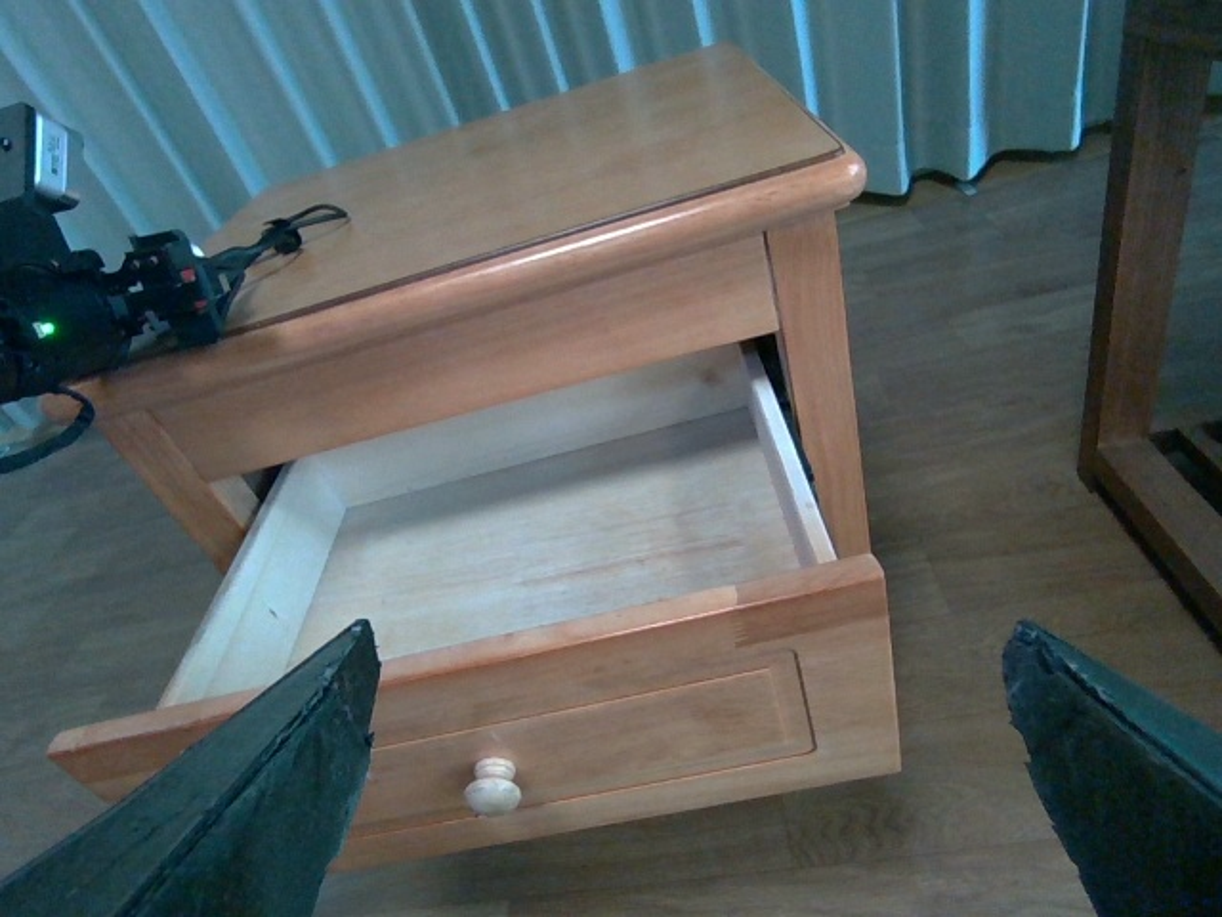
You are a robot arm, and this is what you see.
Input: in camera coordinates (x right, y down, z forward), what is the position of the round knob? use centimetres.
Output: -5.2, 14.3, 33.1
